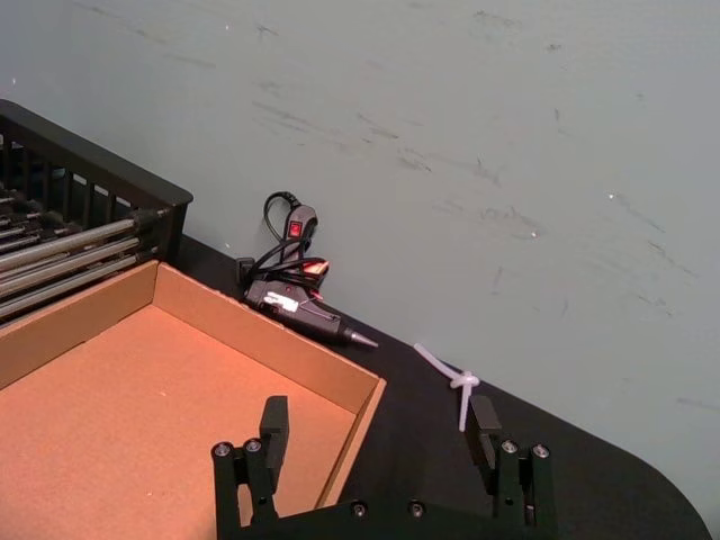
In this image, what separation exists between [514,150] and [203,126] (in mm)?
286

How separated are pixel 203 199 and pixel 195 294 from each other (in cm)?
15.1

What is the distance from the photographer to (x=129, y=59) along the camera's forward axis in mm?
425

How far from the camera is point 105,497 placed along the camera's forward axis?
22.1 cm

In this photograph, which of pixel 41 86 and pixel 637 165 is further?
pixel 41 86

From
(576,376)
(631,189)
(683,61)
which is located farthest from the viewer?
(576,376)

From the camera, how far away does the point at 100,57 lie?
435 mm

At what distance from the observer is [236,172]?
1.405ft

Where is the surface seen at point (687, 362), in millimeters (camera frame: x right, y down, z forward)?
(269, 71, 364)

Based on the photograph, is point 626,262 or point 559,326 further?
point 559,326

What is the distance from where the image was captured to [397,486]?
0.952 ft

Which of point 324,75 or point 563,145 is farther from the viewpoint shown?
point 324,75

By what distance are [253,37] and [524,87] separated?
0.230 meters

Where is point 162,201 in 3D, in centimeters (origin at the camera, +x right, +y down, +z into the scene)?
(-15.0, -5.6, 33.1)

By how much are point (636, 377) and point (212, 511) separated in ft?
1.153

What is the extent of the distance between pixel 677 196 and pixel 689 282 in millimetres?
70

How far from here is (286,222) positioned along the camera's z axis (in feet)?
1.311

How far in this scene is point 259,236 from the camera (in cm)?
44.6

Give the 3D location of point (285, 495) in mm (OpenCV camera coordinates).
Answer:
(-45, 127, 255)

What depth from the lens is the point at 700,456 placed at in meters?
0.389

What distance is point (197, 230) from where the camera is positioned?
468 millimetres

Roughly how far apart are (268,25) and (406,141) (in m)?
0.153

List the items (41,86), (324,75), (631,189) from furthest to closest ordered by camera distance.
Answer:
(41,86), (324,75), (631,189)
